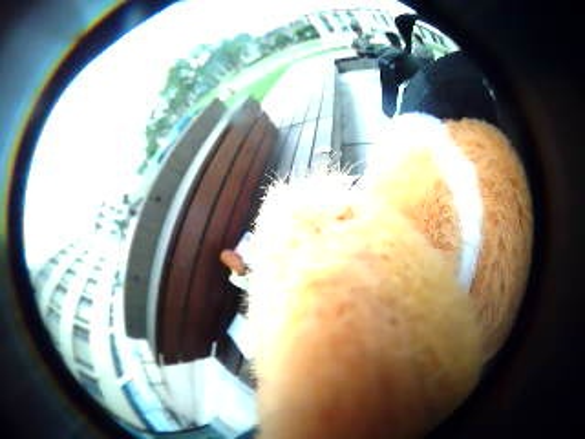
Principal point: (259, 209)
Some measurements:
<question>Tell me the distance from the viewpoint to point <231, 240>.
Options: 236 mm | 607 mm | 974 mm | 378 mm</question>
<answer>974 mm</answer>
<question>What depth would a depth sensor at the camera report for point <170, 319>?
Options: 1263 mm | 630 mm</question>
<answer>630 mm</answer>
<question>Length of the straight line joining point <187, 297> and point <231, 240>?
Options: 925 mm | 479 mm | 248 mm</question>
<answer>479 mm</answer>
<question>Distance to point <286, 156> exceeds distance to point <212, 167> by how much?
Options: 233 mm | 110 mm | 160 mm</question>
<answer>233 mm</answer>
